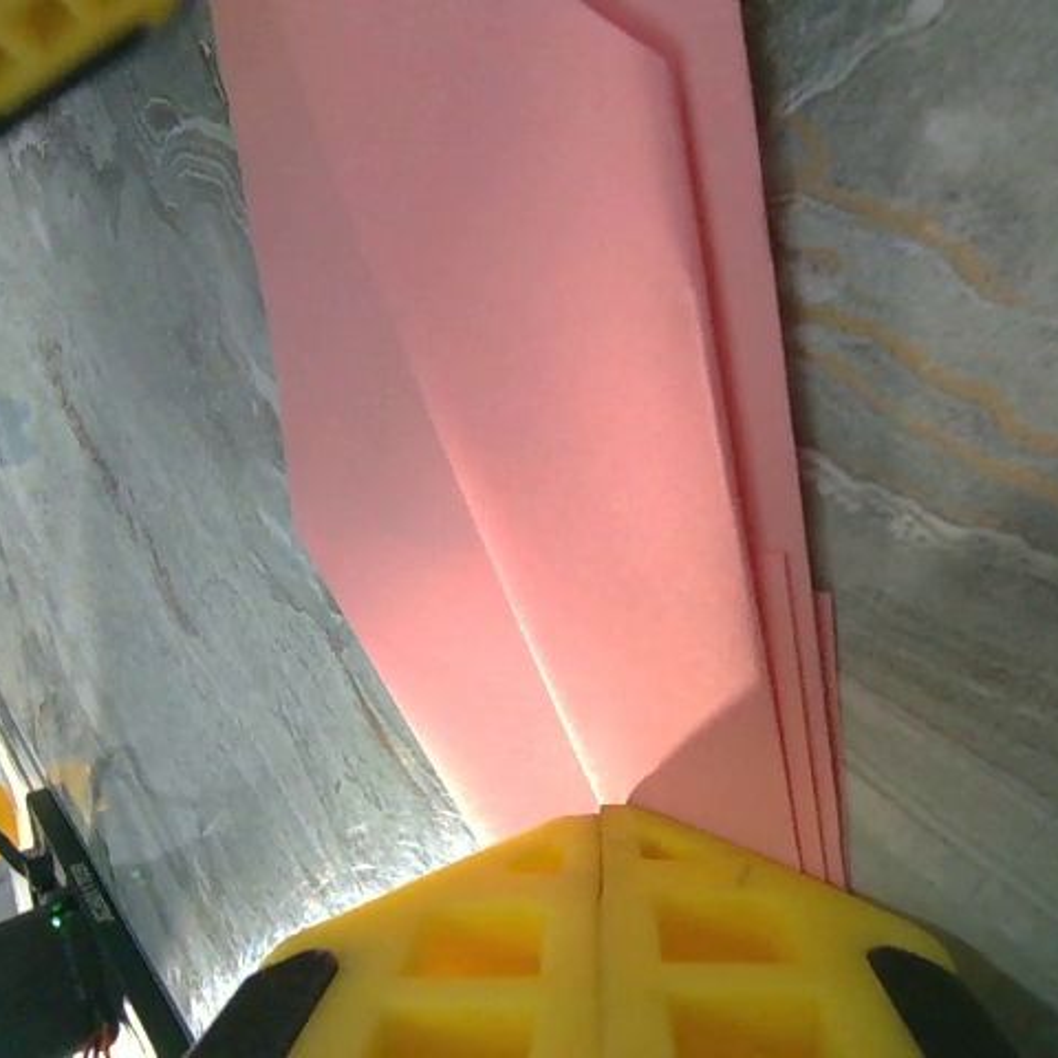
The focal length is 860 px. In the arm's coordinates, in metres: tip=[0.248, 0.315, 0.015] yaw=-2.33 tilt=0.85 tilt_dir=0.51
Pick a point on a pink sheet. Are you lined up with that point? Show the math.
Pink sheet: at (510, 225)
Spot straight below the gripper: (625, 843)
Offset right in the picture ≈ -0.009 m
Offset up in the picture ≈ 0.066 m
Picture right, in the arm's axes = (cos(yaw), sin(yaw)) = (cos(-2.33), sin(-2.33)) = (-0.688, -0.725)
Picture up, in the arm's axes = (-sin(yaw), cos(yaw)) = (0.725, -0.688)
Move = offset right × picture right + offset up × picture up = -0.009 × (-0.688, -0.725) + 0.066 × (0.725, -0.688) = (0.054, -0.039) m
Target = tip + move = (0.248, 0.315) + (0.054, -0.039) = (0.302, 0.276) m
Distance to move = √(0.054² + (-0.039)²) = 0.067 m
Lined up (within 0.02 m)? 0.067 ≥ 0.02, so no
